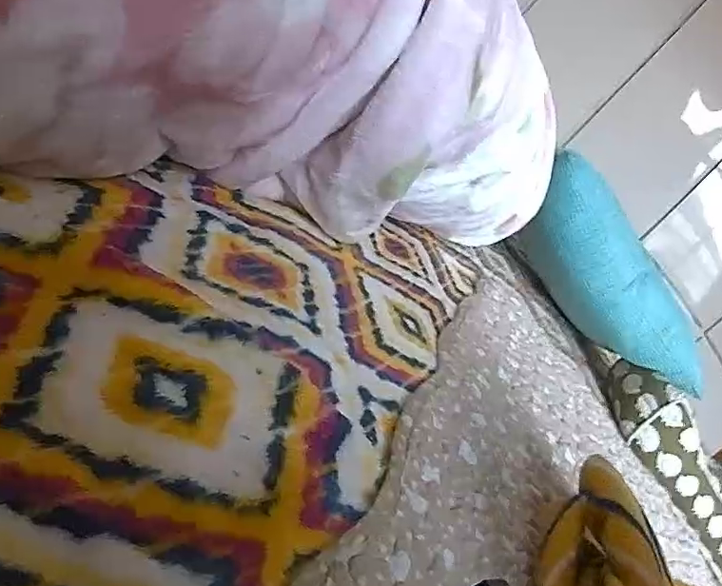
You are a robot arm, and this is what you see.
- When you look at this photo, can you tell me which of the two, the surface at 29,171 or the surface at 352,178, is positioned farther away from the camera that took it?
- The surface at 352,178 lies farther out.
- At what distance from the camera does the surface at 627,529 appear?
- About 0.296 meters from the camera.
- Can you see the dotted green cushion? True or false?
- True
